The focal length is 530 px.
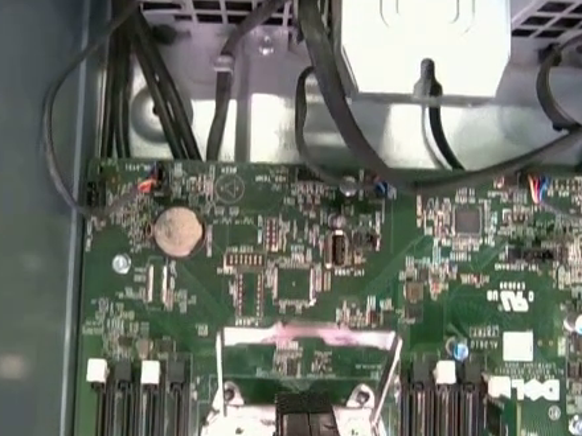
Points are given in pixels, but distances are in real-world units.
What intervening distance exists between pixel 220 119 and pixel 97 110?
0.183ft

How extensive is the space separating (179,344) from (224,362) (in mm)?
20

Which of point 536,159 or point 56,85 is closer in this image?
point 56,85

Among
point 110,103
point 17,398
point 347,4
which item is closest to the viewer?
point 347,4

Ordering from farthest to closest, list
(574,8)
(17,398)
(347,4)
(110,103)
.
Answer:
(110,103)
(574,8)
(17,398)
(347,4)

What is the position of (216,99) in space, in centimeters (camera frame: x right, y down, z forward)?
(-3.4, -5.4, 23.8)

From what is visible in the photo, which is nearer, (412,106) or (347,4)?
(347,4)

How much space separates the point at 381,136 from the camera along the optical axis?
239 millimetres

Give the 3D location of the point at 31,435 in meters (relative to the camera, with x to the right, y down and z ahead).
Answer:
(-0.089, 0.075, 0.179)

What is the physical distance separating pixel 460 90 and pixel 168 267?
135mm

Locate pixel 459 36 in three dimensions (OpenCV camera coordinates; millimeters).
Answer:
(47, -51, 146)

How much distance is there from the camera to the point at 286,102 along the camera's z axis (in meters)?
0.24

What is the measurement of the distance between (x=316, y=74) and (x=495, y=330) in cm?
14.0

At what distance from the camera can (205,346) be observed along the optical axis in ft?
0.72

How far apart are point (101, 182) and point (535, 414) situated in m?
0.21

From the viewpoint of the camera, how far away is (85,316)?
8.52 inches

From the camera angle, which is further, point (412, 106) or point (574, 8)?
point (412, 106)

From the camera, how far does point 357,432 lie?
0.22 m

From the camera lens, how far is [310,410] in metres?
0.14

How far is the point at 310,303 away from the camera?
0.729 ft

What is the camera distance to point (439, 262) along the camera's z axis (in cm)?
22.6

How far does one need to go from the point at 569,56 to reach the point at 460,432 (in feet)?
0.59

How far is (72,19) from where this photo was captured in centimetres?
20.0
